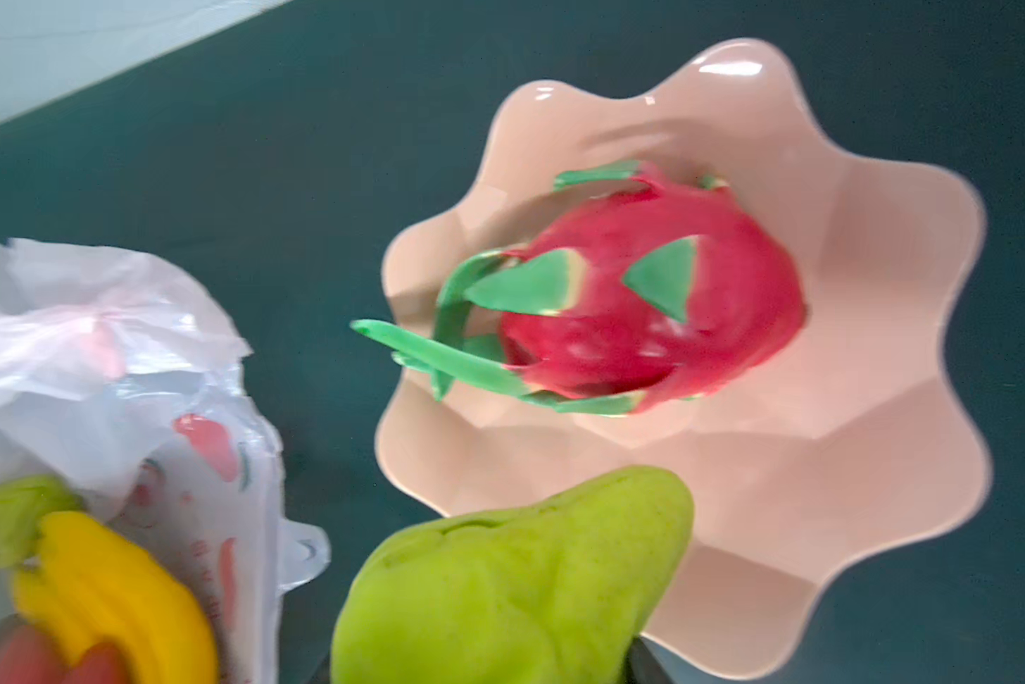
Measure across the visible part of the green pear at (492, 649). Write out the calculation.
Real size ≈ 5.3 cm
Edges: (331, 649), (629, 649)
Size in pixels = 629 - 331 = 298 px
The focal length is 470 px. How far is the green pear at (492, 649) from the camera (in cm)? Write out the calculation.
Depth = focal length · real size / size in pixels = 470 · 5.3 / 298 = 8.4 cm
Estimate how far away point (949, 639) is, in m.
0.21
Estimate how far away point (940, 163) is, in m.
0.23
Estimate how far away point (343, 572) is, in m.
0.32
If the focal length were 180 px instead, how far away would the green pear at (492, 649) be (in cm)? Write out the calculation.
Depth = focal length · real size / size in pixels = 180 · 5.3 / 298 = 3.2 cm
